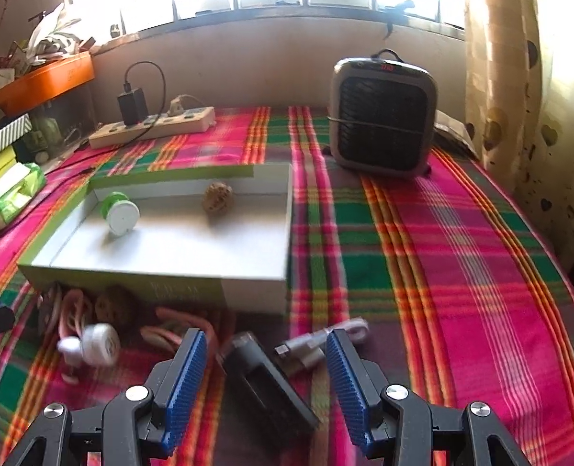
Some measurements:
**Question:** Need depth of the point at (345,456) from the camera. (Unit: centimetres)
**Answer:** 11.8 centimetres.

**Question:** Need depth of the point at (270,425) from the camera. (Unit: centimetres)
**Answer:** 12.0 centimetres.

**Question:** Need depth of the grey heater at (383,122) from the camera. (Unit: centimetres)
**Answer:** 28.5 centimetres.

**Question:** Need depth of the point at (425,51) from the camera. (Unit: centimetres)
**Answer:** 47.3 centimetres.

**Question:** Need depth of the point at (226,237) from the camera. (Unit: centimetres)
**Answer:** 24.9 centimetres.

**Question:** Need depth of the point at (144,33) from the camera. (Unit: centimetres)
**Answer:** 49.8 centimetres.

